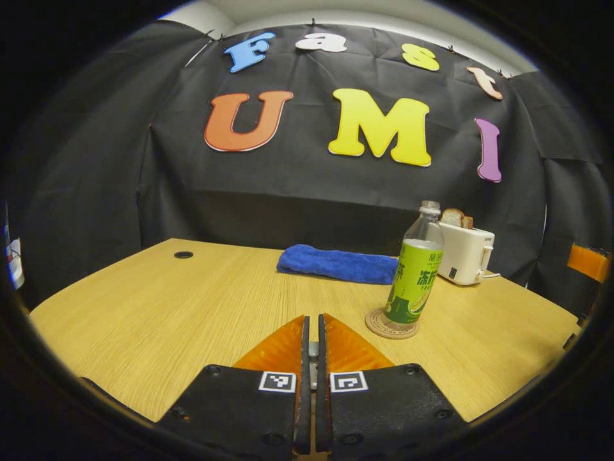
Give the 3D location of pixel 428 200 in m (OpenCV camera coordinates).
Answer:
(0.379, -0.111, 0.555)

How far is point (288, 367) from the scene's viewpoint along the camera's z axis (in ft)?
0.256

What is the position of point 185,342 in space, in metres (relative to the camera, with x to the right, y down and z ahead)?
(-0.147, 0.149, 0.177)

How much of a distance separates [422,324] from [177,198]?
2.595 feet

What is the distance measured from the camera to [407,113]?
526mm

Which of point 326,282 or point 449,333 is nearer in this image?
point 449,333

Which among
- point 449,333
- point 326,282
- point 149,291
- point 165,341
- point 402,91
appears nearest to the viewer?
point 165,341

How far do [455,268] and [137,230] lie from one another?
1023mm

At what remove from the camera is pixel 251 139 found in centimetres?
58.3

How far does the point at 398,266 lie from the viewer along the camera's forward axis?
241 mm

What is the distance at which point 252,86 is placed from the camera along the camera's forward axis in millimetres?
577

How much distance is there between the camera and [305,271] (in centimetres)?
44.0

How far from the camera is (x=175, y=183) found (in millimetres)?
600

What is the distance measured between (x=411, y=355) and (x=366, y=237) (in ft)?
1.439

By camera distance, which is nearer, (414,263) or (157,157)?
(414,263)

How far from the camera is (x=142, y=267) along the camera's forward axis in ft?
1.132

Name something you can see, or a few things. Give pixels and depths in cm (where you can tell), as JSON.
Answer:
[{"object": "wooden table", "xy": [159, 307], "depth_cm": 23.0}, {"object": "folded blue towel", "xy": [338, 264], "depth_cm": 45.6}, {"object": "white toaster", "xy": [465, 253], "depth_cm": 37.0}, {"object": "round coaster", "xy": [391, 328], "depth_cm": 24.2}, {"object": "clear water bottle", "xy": [415, 275]}]

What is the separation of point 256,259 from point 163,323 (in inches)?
12.86
